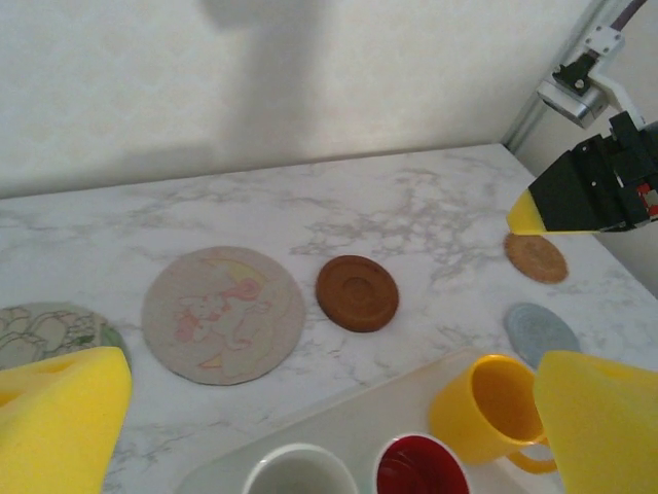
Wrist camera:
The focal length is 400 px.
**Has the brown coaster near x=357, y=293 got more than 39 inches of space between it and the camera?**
Nope

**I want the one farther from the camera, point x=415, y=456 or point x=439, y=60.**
point x=439, y=60

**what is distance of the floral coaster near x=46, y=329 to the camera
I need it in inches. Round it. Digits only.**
16

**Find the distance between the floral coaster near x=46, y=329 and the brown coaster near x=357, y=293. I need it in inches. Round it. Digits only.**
13

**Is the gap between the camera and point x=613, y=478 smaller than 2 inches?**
Nope

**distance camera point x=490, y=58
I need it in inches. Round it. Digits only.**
27

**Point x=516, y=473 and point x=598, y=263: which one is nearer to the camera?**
point x=516, y=473

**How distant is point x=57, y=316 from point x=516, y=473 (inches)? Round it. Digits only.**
20

